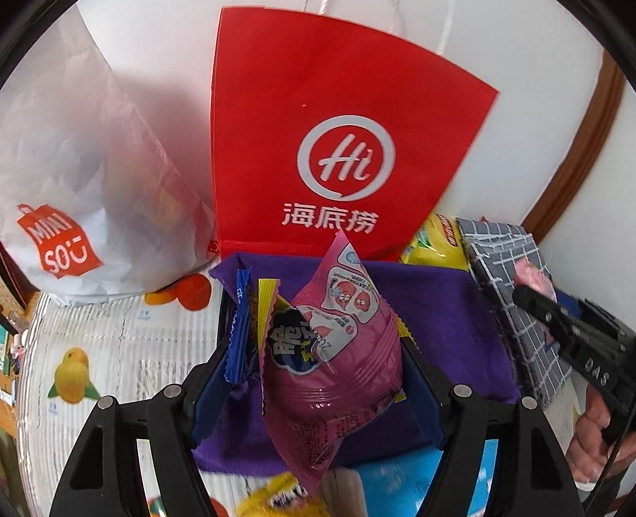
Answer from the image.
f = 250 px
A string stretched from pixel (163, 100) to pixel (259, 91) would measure 0.155 metres.
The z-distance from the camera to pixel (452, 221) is 0.392 metres.
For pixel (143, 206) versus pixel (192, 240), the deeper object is pixel (192, 240).
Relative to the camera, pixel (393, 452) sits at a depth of 0.149 metres.
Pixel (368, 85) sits 0.152 metres from the camera.
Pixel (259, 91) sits 0.146 metres from the camera.
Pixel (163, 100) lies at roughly 0.203 metres from the camera.
